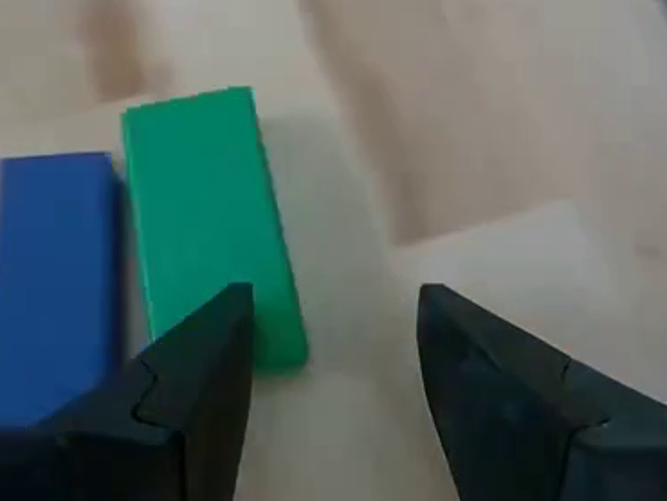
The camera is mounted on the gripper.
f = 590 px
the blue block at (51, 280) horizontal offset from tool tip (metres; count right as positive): -0.057
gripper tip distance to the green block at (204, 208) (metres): 0.035
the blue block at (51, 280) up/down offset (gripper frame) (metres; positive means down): -0.004
